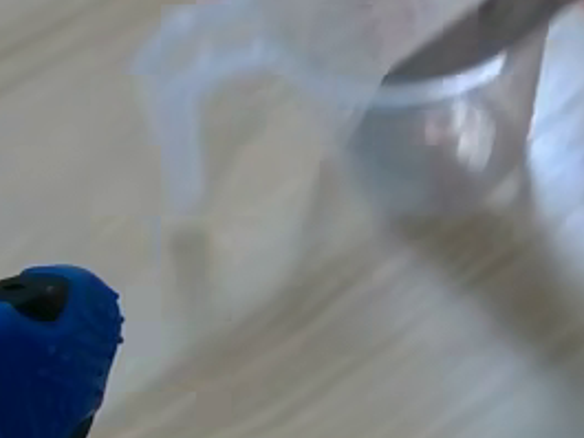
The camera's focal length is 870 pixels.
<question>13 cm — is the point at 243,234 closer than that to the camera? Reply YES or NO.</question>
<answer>NO</answer>
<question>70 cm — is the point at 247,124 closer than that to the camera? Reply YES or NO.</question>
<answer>YES</answer>
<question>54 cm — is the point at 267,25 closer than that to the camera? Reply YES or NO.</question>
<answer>YES</answer>
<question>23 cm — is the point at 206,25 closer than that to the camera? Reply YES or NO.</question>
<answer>NO</answer>
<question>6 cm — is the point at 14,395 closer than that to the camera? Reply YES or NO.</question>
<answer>NO</answer>
